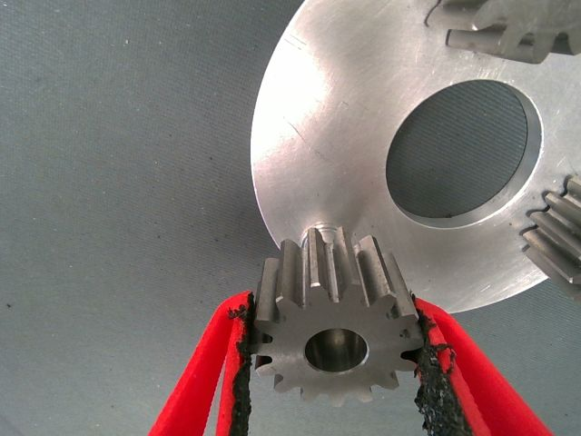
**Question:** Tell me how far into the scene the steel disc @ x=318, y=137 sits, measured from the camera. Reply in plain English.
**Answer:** The camera is separated from the steel disc @ x=318, y=137 by 4 in.

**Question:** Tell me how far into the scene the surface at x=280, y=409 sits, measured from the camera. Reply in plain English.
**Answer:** The camera is separated from the surface at x=280, y=409 by 8 in.

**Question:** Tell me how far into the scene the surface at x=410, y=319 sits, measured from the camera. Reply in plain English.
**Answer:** The camera is separated from the surface at x=410, y=319 by 3 in.

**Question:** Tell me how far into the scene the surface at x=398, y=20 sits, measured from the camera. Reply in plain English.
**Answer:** The camera is separated from the surface at x=398, y=20 by 4 in.

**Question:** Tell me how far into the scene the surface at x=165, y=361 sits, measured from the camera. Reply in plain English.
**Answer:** The camera is separated from the surface at x=165, y=361 by 7 in.

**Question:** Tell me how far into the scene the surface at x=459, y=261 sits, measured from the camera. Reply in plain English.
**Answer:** The camera is separated from the surface at x=459, y=261 by 5 in.

